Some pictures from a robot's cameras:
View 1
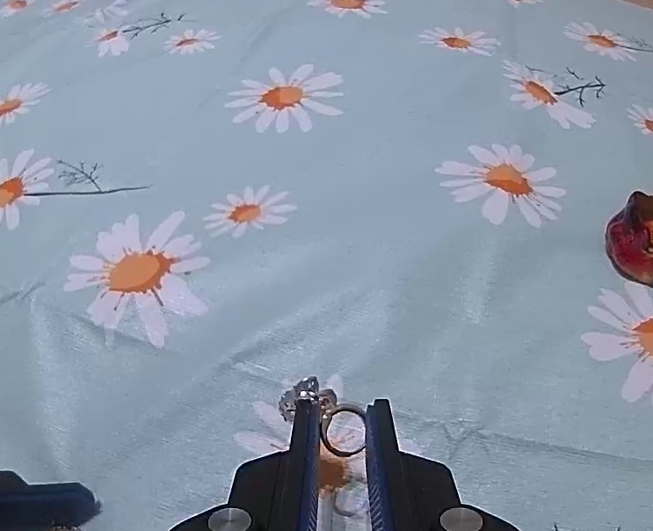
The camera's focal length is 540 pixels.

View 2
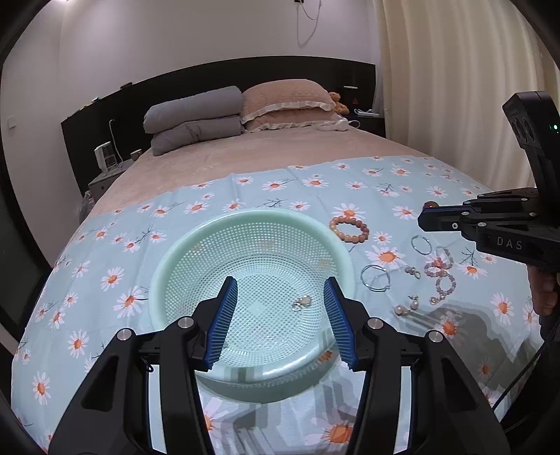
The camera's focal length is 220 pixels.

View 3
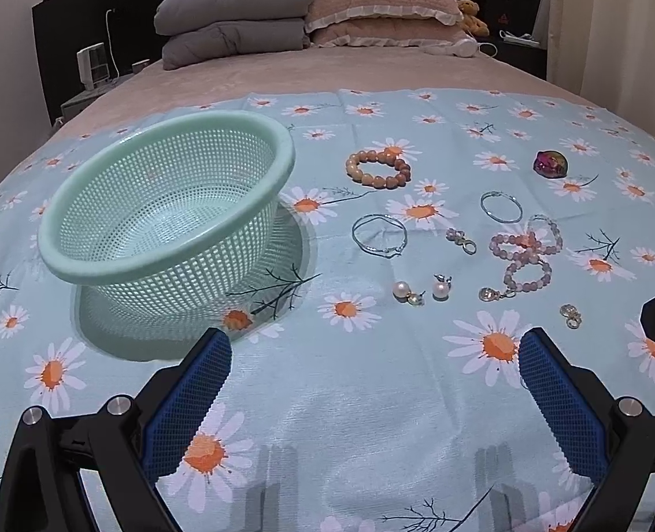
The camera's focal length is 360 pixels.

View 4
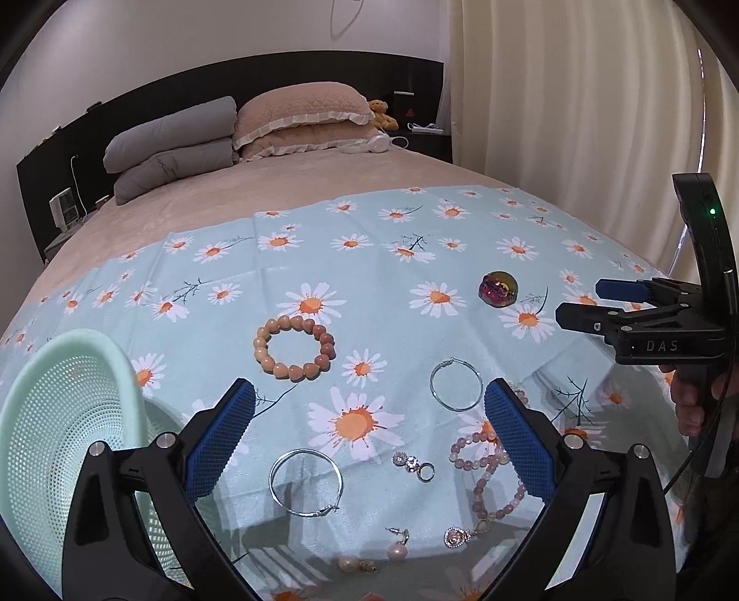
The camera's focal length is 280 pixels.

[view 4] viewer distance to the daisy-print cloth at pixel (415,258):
13.7 inches
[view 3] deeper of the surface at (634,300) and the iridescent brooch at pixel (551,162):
the iridescent brooch at pixel (551,162)
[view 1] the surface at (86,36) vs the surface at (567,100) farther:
the surface at (86,36)
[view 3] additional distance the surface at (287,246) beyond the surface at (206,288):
2.7 inches
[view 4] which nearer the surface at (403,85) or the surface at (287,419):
the surface at (287,419)
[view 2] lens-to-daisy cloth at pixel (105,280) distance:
11.4 inches
